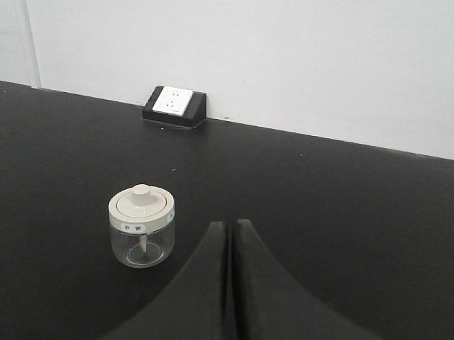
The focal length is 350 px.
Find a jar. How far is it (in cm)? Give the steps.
Location: (142, 209)
Edges: (140, 184), (143, 267)
Span in pixels = √((143 - 140)² + (267 - 184)²) = 83 px
True span ≈ 10.5 cm
Distance from the camera = focal length × true span / span in pixels = 350 × 10.5 / 83 = 44.3 cm
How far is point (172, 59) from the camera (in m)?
0.929
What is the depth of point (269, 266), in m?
0.087
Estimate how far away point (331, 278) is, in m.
0.457
